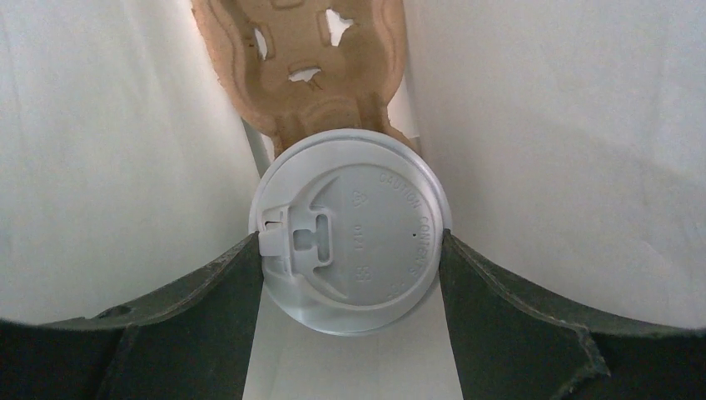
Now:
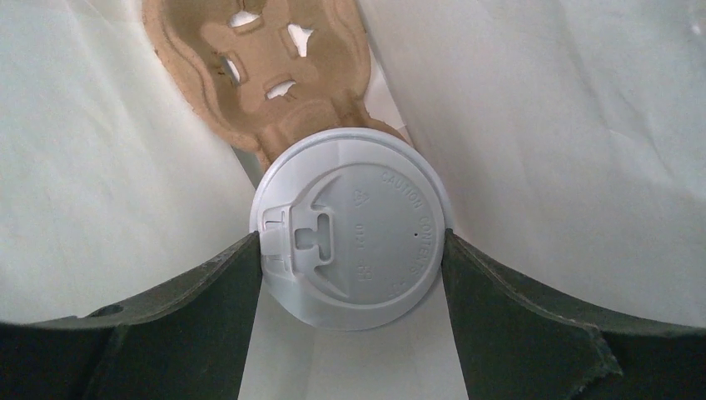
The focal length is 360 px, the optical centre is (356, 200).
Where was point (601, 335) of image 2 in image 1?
on the gripper
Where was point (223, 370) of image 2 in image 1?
on the gripper
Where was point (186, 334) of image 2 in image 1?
on the gripper
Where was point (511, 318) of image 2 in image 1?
on the gripper
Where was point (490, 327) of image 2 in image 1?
on the gripper
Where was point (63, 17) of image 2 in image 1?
out of view
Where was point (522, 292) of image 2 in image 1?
on the gripper
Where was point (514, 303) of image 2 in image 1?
on the gripper
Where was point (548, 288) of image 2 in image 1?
on the gripper
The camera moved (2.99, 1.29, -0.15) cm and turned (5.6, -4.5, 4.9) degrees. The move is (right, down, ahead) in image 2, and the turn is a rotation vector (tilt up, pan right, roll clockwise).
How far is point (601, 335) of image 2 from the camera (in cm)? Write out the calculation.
Match in image 1: it moves with the camera, so can't triangulate
Estimated depth ~ 5.3 cm
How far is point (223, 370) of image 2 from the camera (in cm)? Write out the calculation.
Match in image 1: it moves with the camera, so can't triangulate
Estimated depth ~ 10.0 cm
